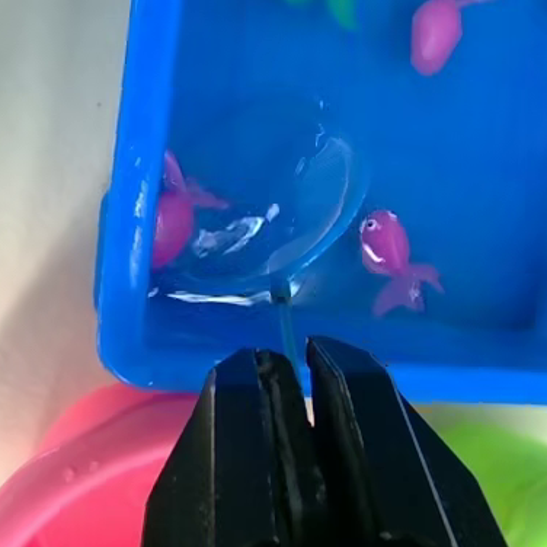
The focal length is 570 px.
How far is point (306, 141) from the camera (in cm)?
18.7
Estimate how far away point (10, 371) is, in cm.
19.6
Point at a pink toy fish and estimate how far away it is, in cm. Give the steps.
Position in the image: (383, 237)
Edge pixels: (389, 210), (409, 307)
Span in the image = √((409 - 389)² + (307 - 210)²) = 99 px
Physical span ≈ 3.5 cm
Depth = focal length × physical span / span in the image = 570 × 3.5 / 99 = 20.2 cm
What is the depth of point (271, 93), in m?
0.183
